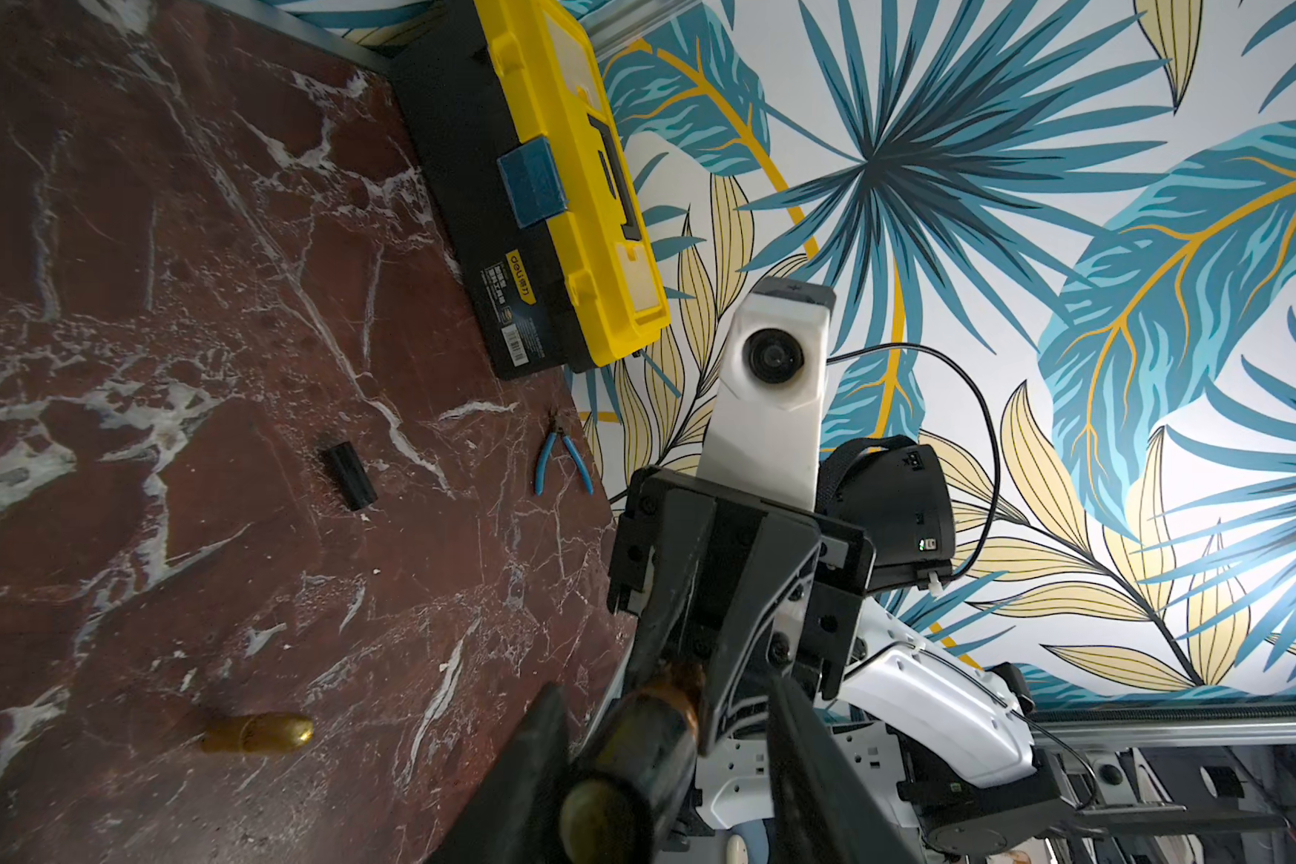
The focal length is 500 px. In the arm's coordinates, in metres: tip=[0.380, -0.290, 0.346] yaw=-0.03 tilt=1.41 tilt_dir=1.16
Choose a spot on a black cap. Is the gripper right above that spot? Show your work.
Black cap: at (350, 477)
Where the gripper would land: (654, 700)
Error right in the picture: about 0.095 m, after correcting for the viewing angle (in raw pixels, the point is left of the landing spot)
Error up in the picture: about 0.187 m
Picture right, in the arm's axes = (cos(yaw), sin(yaw)) = (cos(-0.03), sin(-0.03)) = (1.000, -0.030)
Picture up, in the arm's axes = (-sin(yaw), cos(yaw)) = (0.030, 1.000)
Move = error right * picture right + error up * picture up = 0.095 * (1.000, -0.030) + 0.187 * (0.030, 1.000) = (0.101, 0.184) m
Goal = tip + move = (0.380, -0.290) + (0.101, 0.184) = (0.481, -0.106) m
Distance to move = sqrt(0.101^2 + 0.184^2) = 0.210 m
Lined up (within 0.02 m)? 0.210 >= 0.02, so no
